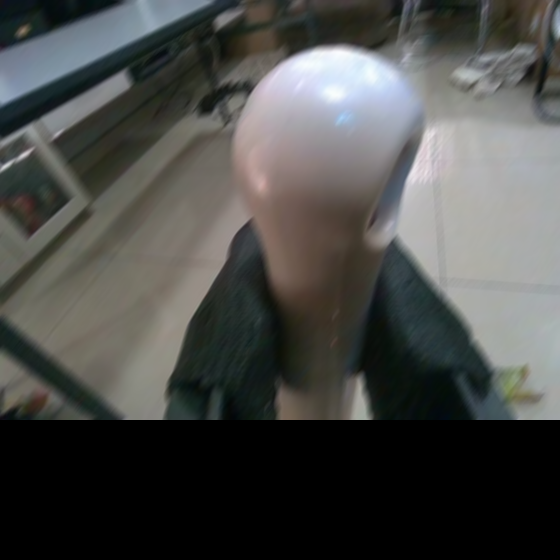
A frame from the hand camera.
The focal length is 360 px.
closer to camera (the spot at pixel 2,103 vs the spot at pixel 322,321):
spot at pixel 322,321
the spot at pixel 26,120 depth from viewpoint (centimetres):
42.7
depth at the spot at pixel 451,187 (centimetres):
104.8
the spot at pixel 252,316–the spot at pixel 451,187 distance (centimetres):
111.0
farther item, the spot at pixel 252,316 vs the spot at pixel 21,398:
spot at pixel 21,398
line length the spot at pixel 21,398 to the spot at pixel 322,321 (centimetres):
107.8
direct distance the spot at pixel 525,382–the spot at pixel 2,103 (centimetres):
89.0
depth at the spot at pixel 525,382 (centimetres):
62.6
